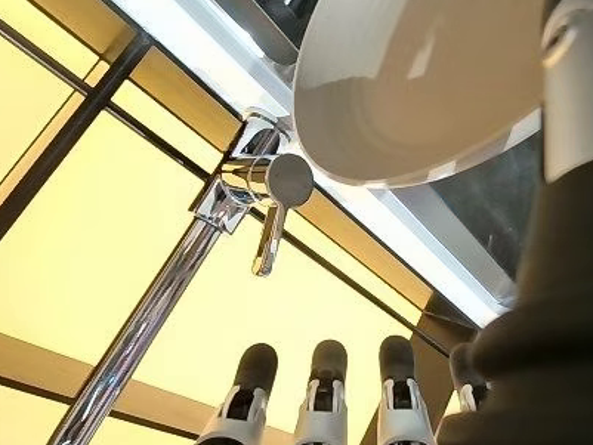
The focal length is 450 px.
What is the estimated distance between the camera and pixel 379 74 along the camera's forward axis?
0.244 metres

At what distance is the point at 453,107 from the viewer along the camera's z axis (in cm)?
19.9

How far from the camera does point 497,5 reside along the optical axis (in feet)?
0.672

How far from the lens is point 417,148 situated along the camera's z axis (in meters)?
0.194

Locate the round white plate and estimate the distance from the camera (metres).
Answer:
[482,12], 0.211 metres

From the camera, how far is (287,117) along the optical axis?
39.4cm
